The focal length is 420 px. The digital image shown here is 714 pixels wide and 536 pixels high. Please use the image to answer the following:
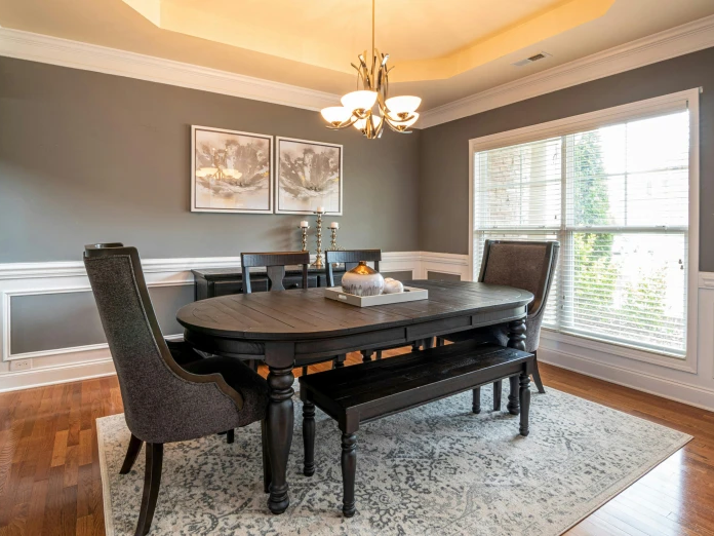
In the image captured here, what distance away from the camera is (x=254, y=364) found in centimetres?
239

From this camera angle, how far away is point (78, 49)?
3.03m

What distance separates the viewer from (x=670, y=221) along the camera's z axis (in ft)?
9.88

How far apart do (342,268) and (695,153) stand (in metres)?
2.62

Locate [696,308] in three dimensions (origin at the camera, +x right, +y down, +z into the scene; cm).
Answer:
(228, 27, 288)

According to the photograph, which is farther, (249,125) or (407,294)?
(249,125)

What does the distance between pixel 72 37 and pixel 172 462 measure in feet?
9.80

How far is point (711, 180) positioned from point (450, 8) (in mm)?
2091

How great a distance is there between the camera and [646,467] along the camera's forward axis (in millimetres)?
2061

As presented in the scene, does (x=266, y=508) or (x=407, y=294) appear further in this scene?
(x=407, y=294)

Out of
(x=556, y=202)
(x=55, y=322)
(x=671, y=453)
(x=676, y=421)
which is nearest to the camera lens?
(x=671, y=453)

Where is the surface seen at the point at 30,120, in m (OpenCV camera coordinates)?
(-2.34, -1.06, 2.92)

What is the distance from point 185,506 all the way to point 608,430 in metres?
2.27

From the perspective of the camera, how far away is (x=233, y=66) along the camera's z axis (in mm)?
3471

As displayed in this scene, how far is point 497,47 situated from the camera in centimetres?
339

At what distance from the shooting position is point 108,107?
126 inches

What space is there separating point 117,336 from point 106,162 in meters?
2.37

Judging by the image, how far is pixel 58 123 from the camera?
3.02 meters

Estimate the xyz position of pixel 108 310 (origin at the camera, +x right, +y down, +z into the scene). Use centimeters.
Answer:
(-84, 14, 138)

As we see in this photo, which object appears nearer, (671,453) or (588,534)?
(588,534)

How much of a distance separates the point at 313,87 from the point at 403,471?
3.41 meters

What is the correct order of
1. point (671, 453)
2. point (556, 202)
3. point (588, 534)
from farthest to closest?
point (556, 202)
point (671, 453)
point (588, 534)

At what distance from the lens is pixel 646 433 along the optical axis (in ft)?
7.90
